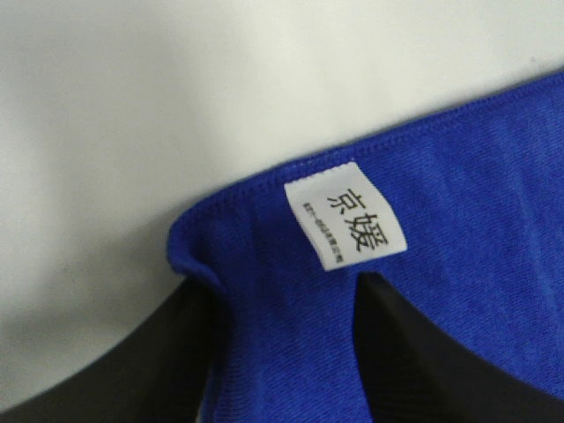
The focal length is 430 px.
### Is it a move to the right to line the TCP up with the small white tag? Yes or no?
yes

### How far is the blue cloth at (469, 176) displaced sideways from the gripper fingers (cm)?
right 6.7 cm

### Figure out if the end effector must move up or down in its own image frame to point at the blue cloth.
up

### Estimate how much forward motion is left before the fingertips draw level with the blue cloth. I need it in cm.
4.3 cm

